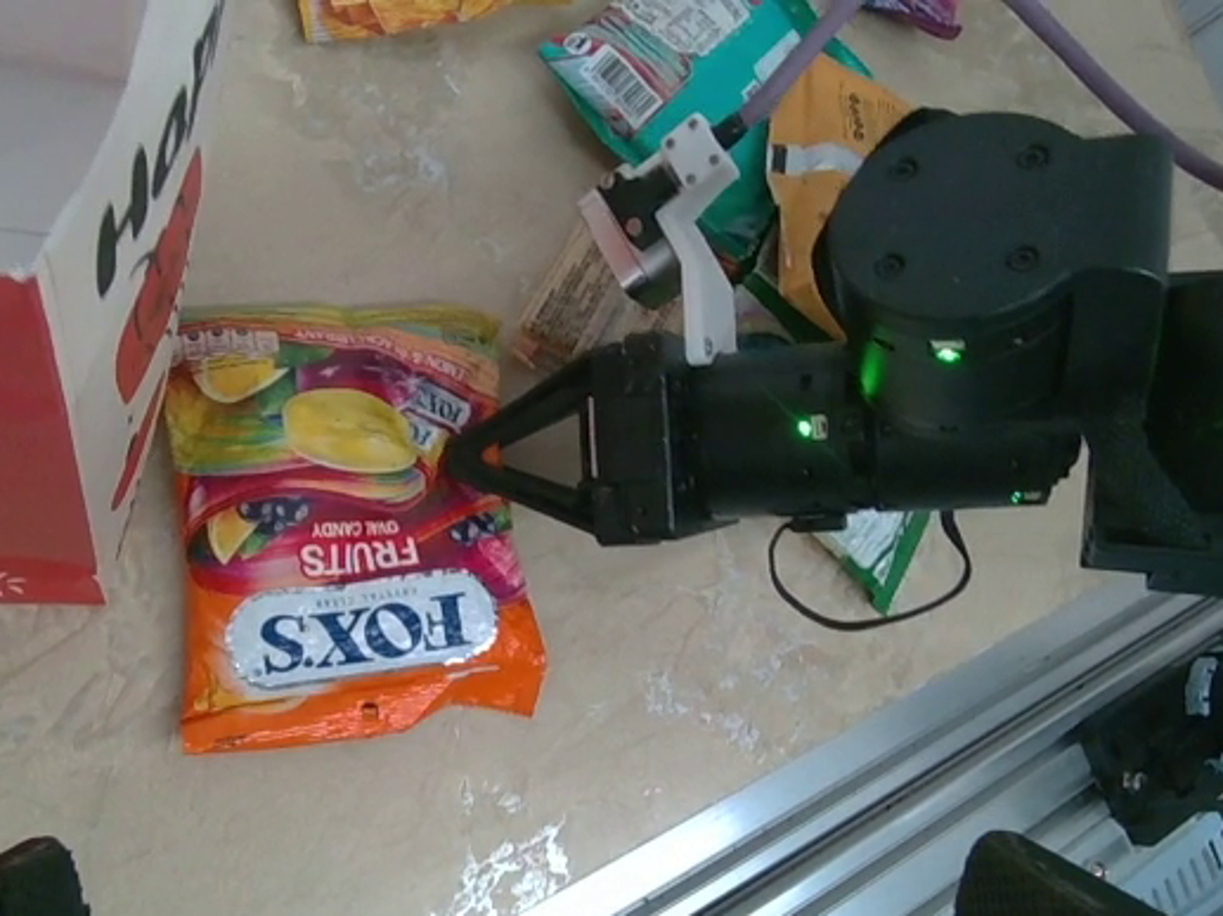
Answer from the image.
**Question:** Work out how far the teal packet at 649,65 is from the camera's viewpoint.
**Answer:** 40.7cm.

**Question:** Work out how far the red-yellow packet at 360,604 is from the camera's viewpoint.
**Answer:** 33.2cm.

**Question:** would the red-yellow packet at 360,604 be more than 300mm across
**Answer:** No.

